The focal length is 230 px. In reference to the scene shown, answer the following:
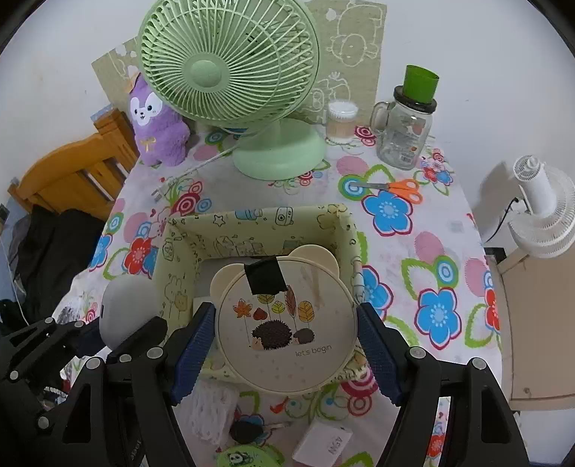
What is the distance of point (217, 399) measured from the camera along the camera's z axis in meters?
0.20

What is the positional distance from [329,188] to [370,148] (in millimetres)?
141

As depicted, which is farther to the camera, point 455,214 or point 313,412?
point 455,214

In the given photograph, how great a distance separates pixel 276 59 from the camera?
16.9 cm

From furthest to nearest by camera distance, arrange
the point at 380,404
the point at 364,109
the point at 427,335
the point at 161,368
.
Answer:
the point at 364,109
the point at 427,335
the point at 380,404
the point at 161,368

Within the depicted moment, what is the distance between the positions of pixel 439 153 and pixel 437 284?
12.06 inches

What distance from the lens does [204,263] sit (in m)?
0.29

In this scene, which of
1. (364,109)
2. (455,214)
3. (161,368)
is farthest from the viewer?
(364,109)

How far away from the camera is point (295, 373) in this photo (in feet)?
0.33

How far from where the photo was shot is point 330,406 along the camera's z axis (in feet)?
0.67

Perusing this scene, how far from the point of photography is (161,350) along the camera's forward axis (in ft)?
0.23

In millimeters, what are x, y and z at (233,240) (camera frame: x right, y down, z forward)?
(-59, 7, 250)

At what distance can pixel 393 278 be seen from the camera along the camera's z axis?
276 millimetres

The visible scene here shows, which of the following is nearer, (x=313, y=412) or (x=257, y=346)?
(x=257, y=346)

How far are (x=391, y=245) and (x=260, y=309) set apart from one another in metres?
0.25

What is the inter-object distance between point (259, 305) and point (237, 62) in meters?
0.21

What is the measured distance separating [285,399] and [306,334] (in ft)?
0.57

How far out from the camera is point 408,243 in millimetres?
300

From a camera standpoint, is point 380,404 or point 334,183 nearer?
point 380,404

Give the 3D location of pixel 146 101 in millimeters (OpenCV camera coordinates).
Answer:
(-265, -256, 324)

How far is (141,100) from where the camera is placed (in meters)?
0.32

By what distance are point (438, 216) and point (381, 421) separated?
31.3cm

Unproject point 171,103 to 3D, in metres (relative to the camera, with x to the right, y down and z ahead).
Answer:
(-0.157, -0.180, 0.248)
